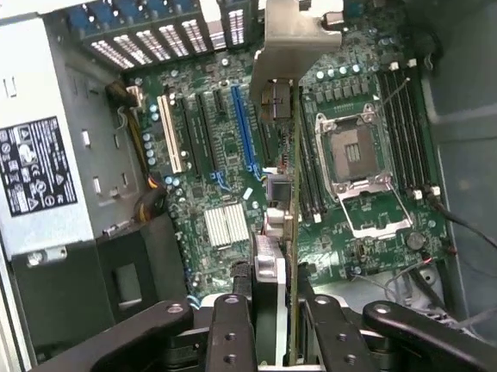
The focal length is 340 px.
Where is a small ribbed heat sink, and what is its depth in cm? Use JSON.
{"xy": [226, 226], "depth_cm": 38.5}
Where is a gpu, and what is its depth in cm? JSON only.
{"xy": [283, 195], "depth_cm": 13.7}
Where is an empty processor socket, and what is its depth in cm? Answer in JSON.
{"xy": [353, 152], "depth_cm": 38.5}
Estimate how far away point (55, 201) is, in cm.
24.4
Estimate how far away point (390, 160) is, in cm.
38.6
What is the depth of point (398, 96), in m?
0.381
